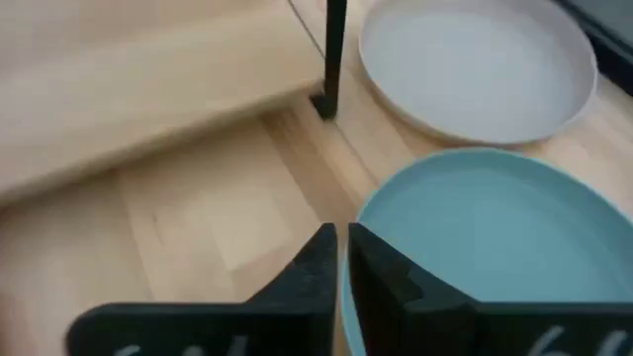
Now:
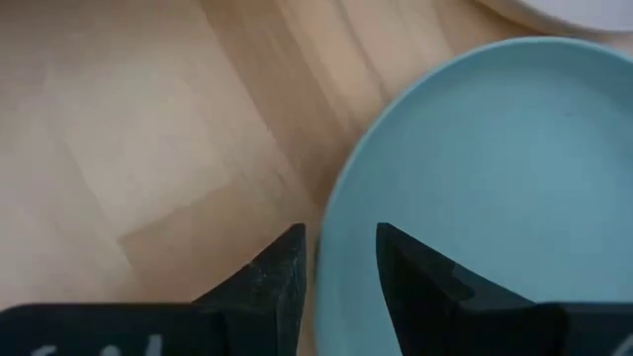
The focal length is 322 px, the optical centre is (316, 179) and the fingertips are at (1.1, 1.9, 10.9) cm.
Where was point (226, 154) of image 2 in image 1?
[288, 223]
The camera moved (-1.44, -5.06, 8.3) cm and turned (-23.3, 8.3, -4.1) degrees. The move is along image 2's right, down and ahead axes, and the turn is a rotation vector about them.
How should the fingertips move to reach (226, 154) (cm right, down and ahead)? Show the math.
In image 1: (288, 223)
Lens distortion: small
Corrected for the turn = (288, 223) rotated by (23.3, -8.3, 4.1) degrees = (239, 85)
Parallax in y = 85 - 154 = -69 px
Pixels from centre = 85 - 179 = -94 px
Depth = (focal length * move down - pixels from centre * move ahead) / parallax = (322 * (-5.06) - (-94) * 8.3) / (-69) = (-1629.32 - (-780.2)) / (-69) = -849.12 / (-69) = 12.3 cm
Right of the camera = (x - centre x) * depth / focal length = (226 - 316) * 12.3 / 322 = -3.4 cm
Down from the camera = (y - centre y) * depth / focal length = (154 - 179) * 12.3 / 322 = -1.0 cm
Offset = (right, down, depth) - fingertips = (-3.4, -1.0, 12.3) - (1.1, 1.9, 10.9) = (-4.5, -2.9, 1.4) cm
Would the fingertips close on that exact spot? no
